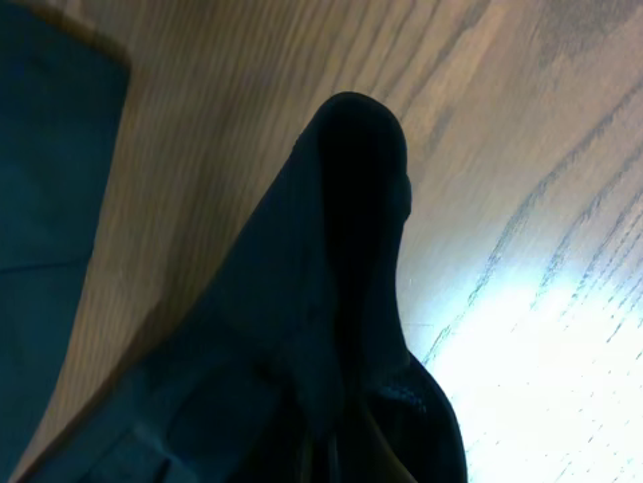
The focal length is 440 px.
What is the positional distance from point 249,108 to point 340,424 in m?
0.180

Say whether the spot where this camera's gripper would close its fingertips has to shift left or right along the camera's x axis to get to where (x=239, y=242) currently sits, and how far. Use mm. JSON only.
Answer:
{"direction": "left", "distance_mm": 43}

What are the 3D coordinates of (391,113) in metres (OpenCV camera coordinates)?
(0.034, -0.061, 0.206)

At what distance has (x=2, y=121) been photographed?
23.7cm

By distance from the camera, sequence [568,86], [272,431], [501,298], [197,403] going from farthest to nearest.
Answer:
[197,403], [501,298], [568,86], [272,431]

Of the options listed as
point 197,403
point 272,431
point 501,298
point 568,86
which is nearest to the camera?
point 272,431

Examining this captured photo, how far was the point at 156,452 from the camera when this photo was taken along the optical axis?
27.1cm

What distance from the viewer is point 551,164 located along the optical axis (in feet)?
0.661

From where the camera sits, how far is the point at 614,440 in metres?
0.228

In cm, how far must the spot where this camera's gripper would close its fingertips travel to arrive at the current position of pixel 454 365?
15.6

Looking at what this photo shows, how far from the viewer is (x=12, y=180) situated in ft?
0.801

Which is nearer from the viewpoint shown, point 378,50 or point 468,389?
point 378,50

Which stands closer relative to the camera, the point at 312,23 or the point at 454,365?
the point at 312,23

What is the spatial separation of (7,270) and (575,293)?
31.6cm

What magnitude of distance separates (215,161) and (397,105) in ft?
0.313

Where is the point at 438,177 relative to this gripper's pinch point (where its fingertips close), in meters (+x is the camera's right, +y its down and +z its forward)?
(0.057, -0.065, 0.115)

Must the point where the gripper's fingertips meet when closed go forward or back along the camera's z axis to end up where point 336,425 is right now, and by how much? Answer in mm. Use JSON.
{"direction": "back", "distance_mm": 28}

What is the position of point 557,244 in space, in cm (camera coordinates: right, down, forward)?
(11.4, 0.2, 20.9)

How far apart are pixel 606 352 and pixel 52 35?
0.325 m

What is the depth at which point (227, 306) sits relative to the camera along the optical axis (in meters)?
0.240

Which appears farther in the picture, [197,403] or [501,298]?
[197,403]

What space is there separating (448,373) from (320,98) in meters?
0.156

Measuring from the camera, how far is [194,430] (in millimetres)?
262

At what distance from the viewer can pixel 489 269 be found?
0.216 metres

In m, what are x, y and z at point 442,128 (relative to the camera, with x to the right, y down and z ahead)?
(0.057, -0.053, 0.205)

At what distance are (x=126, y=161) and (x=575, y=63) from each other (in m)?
0.223

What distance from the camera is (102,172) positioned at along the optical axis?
0.768 feet
